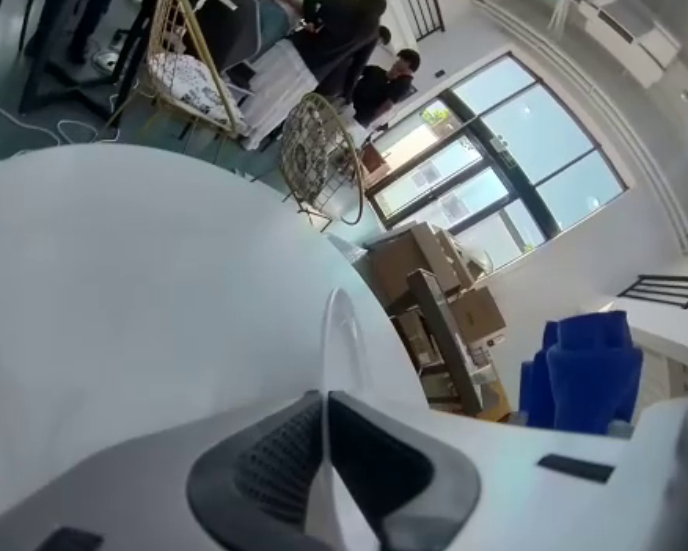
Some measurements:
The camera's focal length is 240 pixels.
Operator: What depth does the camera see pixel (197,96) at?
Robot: Maybe 0.586 meters.
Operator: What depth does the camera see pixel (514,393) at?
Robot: Maybe 3.351 meters.
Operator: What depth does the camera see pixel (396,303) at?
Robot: Maybe 1.026 meters.
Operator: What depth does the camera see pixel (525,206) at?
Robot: Maybe 3.538 meters.
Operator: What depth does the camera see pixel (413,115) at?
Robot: Maybe 4.280 meters.
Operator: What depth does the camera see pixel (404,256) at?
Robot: Maybe 2.654 meters.
